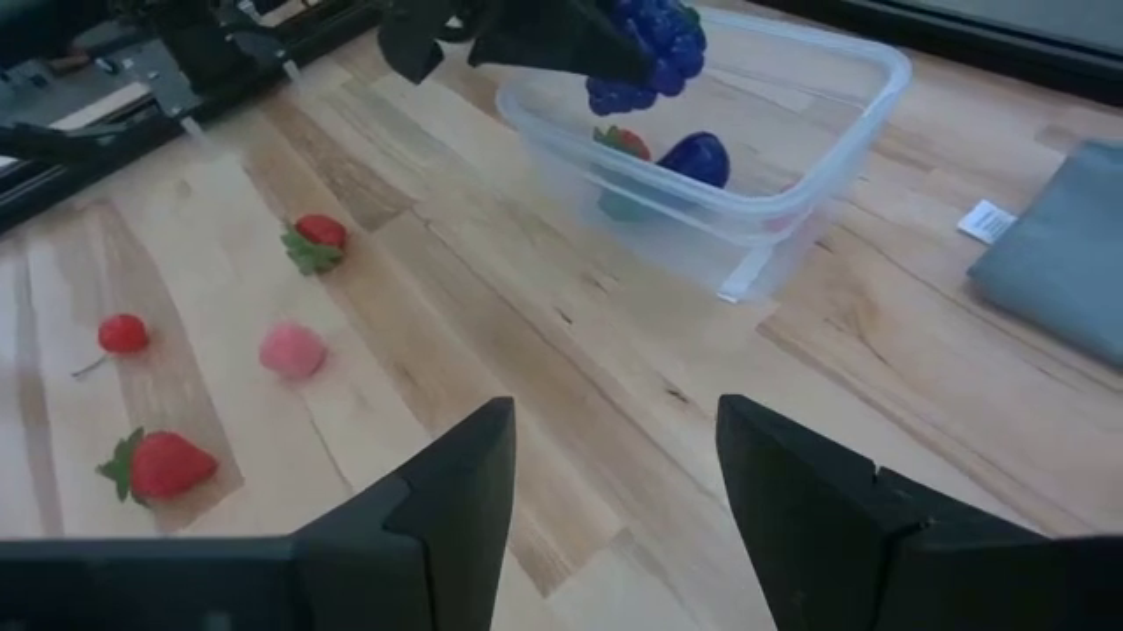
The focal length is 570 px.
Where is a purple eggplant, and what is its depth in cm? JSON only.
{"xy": [695, 158], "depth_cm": 30.9}
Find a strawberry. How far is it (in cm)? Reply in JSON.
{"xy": [158, 467], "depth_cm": 28.0}
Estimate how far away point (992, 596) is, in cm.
4.6
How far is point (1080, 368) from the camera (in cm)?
23.8
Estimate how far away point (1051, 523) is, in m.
0.208
